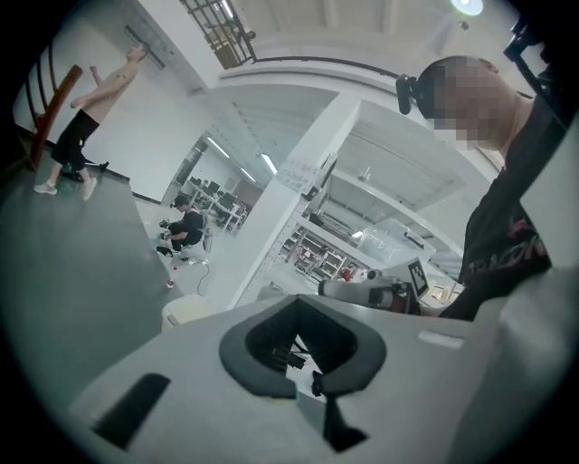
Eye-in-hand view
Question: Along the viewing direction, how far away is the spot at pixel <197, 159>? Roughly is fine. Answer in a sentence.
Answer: Seen from the camera, the spot at pixel <197, 159> lies at a depth of 4954 millimeters.

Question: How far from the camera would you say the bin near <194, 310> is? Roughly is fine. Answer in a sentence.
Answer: The camera is separated from the bin near <194, 310> by 615 millimeters.

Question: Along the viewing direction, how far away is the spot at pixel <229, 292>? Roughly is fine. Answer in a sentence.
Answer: In camera coordinates, the spot at pixel <229, 292> has a depth of 849 millimeters.

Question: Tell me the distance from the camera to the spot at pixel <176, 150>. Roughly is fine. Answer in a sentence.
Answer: The range from the camera to the spot at pixel <176, 150> is 2566 millimeters.

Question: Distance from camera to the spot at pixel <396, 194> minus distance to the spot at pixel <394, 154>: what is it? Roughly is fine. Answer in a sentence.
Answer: The camera's distance to the spot at pixel <396, 194> is greater than its distance to the spot at pixel <394, 154> by 674 millimeters.

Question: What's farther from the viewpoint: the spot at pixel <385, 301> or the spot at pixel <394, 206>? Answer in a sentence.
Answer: Of the spot at pixel <385, 301> and the spot at pixel <394, 206>, the more distant from the viewpoint is the spot at pixel <394, 206>.

